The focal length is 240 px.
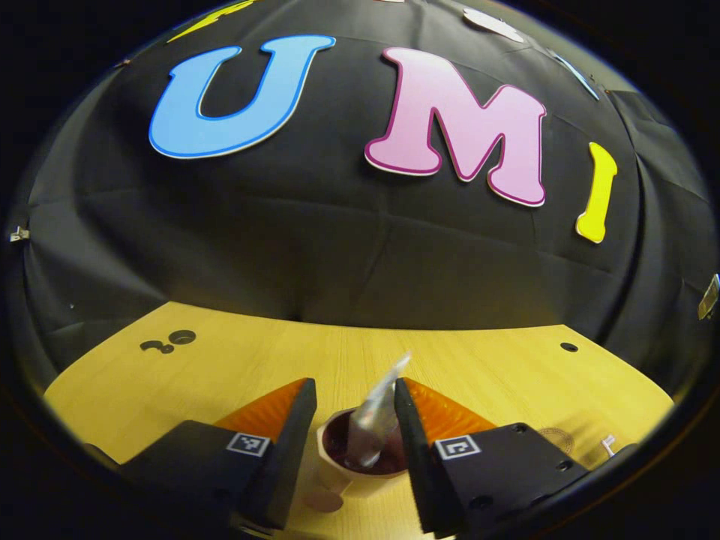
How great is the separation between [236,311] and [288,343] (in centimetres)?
14.8

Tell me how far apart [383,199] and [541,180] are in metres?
0.32

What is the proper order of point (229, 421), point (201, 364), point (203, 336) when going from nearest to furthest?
point (229, 421)
point (201, 364)
point (203, 336)

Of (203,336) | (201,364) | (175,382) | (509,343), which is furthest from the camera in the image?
(509,343)

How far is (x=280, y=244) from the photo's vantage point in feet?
1.19

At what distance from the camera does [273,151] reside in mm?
291

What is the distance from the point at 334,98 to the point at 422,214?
24.4 centimetres

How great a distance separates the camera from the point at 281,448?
6.2 centimetres

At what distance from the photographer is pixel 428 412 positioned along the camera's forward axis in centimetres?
9.2

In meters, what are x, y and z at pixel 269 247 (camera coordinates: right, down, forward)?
(-0.144, -0.041, 0.363)

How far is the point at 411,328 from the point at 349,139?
1.300ft

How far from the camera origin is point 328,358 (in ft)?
1.14

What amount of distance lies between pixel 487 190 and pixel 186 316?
2.021ft

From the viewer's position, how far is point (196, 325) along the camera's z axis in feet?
1.20

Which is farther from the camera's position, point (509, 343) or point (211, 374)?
point (509, 343)

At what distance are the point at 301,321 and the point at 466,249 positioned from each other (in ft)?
1.11

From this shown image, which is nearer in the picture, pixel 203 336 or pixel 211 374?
pixel 211 374

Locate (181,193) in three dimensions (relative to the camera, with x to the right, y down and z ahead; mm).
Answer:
(-298, -147, 301)

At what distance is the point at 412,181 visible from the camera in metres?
0.33

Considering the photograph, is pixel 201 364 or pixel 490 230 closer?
pixel 201 364

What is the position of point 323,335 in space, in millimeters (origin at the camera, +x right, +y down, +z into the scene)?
(-66, 134, 415)

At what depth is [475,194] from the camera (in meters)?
0.34

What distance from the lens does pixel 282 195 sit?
1.064 feet
